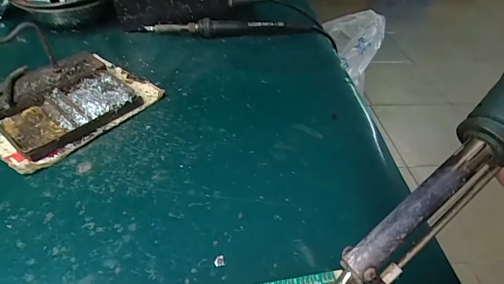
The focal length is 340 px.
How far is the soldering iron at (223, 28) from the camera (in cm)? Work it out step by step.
Edge pixels: (143, 27), (318, 27)
Physical size parallel to the image plane ≈ 23.3 cm
Size in pixels = 318 - 143 = 175 px
Distance from the camera = focal length × physical size / size in pixels = 340 × 23.3 / 175 = 45.3 cm
